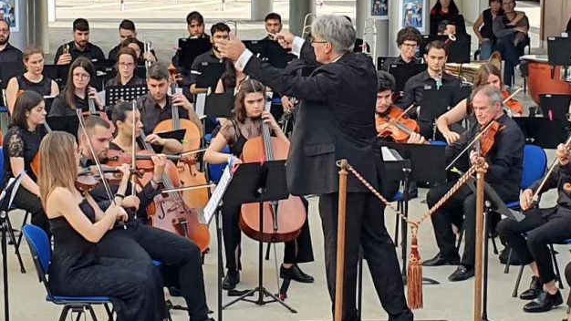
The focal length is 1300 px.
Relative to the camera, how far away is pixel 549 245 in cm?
839

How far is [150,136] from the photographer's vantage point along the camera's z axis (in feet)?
29.2

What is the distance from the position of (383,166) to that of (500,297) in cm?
194

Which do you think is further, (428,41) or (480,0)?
(480,0)

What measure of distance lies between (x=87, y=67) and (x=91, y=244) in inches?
143

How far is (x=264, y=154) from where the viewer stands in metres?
8.51

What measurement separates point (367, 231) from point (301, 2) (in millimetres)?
15531

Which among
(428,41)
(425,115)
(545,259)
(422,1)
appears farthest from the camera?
(422,1)

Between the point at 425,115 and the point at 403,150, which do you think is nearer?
the point at 403,150

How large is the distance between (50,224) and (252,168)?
1.24 metres

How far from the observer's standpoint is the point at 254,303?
835cm

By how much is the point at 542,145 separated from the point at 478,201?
3.49m

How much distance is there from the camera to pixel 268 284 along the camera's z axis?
877cm

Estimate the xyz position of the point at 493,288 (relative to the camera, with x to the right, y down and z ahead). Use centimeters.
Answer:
(140, 86, 874)

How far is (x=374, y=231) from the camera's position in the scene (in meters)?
7.05

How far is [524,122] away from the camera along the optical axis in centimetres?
950

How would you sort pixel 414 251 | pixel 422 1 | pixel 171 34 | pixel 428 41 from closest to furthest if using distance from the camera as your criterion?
pixel 414 251
pixel 428 41
pixel 422 1
pixel 171 34

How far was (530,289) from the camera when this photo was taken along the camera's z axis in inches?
335

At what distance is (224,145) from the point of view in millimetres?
8731

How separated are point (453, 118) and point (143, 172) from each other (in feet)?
9.44

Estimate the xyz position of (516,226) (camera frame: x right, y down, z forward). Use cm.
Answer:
(148, 42, 831)

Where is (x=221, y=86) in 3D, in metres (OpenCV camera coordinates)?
(-0.56, -0.65, 11.42)

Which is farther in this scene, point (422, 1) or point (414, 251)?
point (422, 1)
